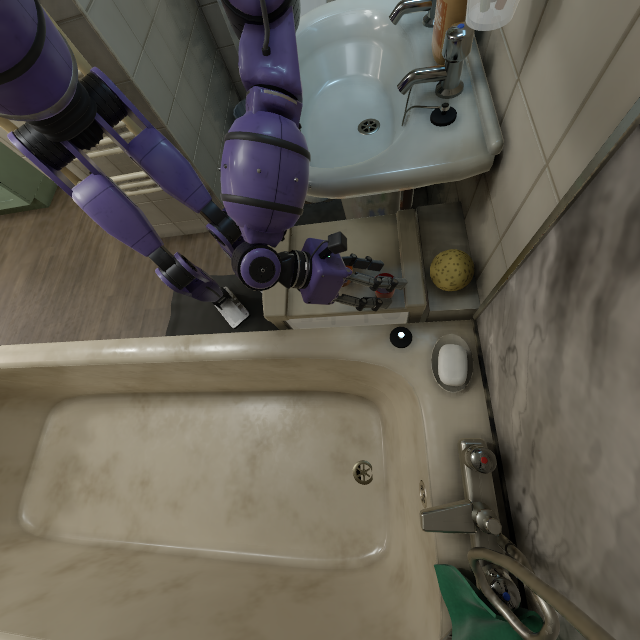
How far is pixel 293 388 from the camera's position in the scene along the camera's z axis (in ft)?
3.310

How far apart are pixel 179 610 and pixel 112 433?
2.278ft

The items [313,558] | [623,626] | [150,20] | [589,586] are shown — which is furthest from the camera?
[150,20]

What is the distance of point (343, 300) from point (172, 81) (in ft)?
3.751

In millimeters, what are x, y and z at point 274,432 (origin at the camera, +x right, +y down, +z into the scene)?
(-155, 384, 1016)

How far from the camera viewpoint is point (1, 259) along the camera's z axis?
6.059ft

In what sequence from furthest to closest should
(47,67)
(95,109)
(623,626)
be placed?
(95,109)
(47,67)
(623,626)

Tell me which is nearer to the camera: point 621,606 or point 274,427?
point 621,606

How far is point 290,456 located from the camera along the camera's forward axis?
3.213 feet

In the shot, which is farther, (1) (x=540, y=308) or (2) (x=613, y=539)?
(1) (x=540, y=308)

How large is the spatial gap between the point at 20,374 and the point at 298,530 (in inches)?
38.87

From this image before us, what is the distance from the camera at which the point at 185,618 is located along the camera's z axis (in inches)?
25.82

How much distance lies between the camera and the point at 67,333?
5.036ft

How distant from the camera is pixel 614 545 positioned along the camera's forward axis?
0.275 metres

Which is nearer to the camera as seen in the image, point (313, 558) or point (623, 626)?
point (623, 626)

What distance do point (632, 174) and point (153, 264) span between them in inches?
69.48

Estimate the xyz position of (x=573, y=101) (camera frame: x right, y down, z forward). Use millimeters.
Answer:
(251, -216, 295)

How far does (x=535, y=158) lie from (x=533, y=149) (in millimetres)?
13

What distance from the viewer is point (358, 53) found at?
2.354 feet

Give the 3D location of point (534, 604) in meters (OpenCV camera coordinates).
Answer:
(0.317, 0.421, 0.440)

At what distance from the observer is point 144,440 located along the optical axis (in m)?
1.101

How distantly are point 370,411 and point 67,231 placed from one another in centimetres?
207.4

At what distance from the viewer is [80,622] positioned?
0.644 m
